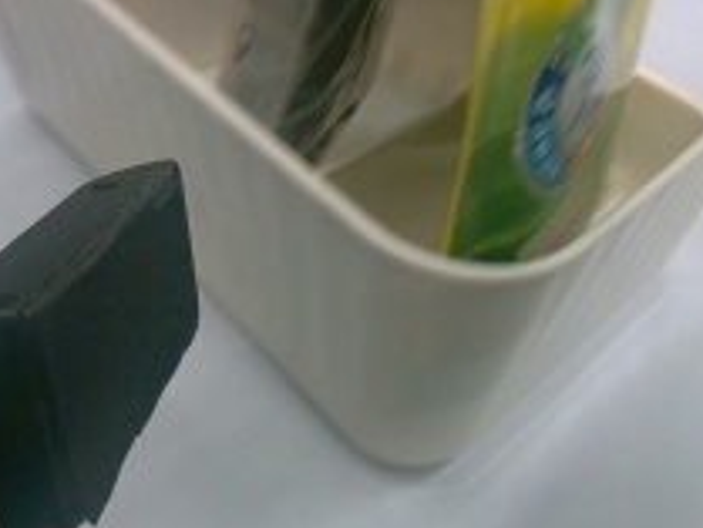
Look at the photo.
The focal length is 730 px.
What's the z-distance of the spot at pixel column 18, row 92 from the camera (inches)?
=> 11.3 in
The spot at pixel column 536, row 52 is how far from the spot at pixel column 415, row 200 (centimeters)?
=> 14.4 cm
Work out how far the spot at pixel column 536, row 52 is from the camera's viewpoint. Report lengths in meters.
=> 0.101 m
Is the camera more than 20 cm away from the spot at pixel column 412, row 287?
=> no
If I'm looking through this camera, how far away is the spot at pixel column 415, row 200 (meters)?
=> 0.245 m
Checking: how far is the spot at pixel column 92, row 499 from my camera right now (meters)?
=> 0.077 m
